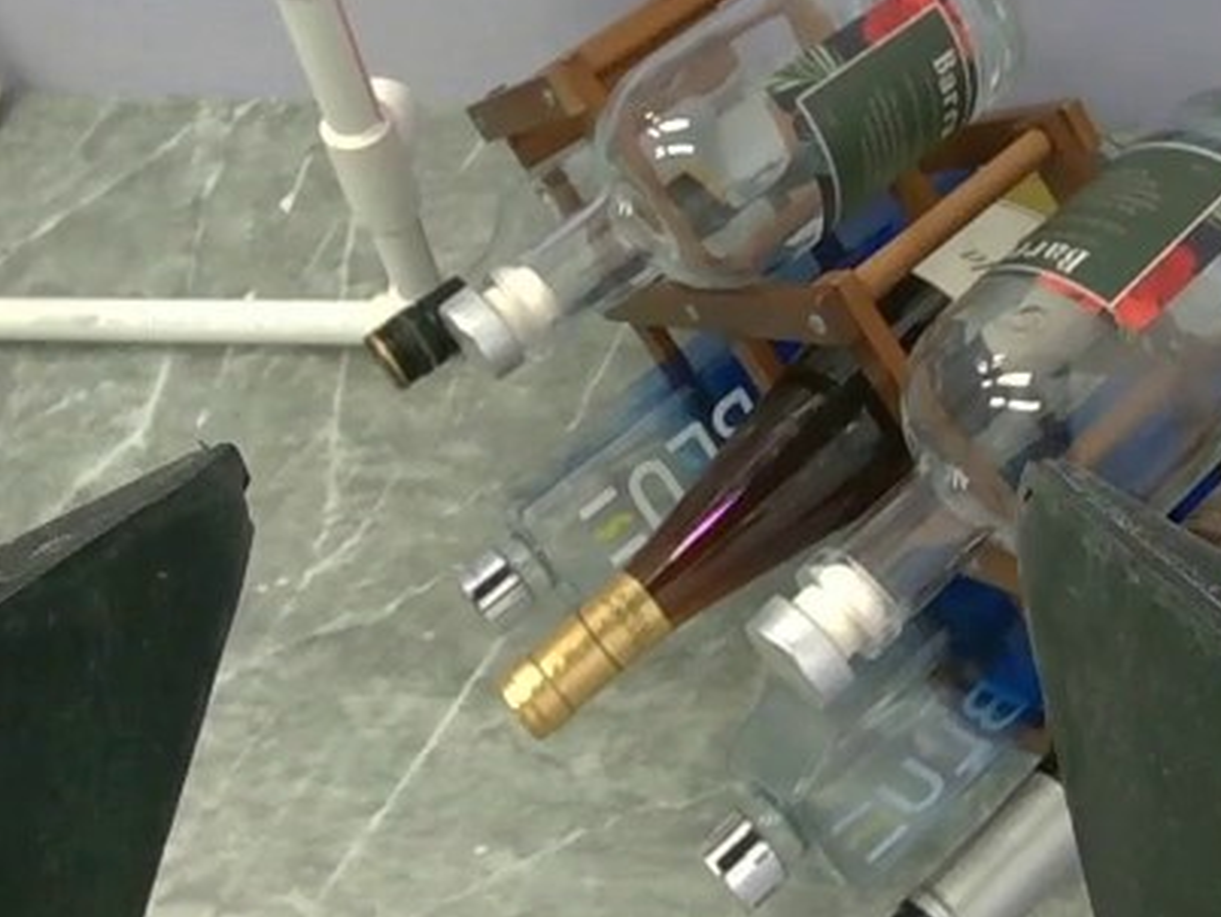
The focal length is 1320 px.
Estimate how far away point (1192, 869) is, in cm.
9.6
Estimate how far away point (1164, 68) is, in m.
0.756
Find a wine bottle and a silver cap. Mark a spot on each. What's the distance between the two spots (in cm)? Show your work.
Wine bottle: at (782, 110), depth ≈ 45.3 cm
Silver cap: at (809, 666), depth ≈ 36.9 cm
Difference across the image ≈ 16.8 cm
Depth difference = 45.3 − 36.9 = 8.4 cm
Distance = √(difference across the image² + depth difference²) = √(16.8² + 8.4²) = 18.8 cm
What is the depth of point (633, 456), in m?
0.572
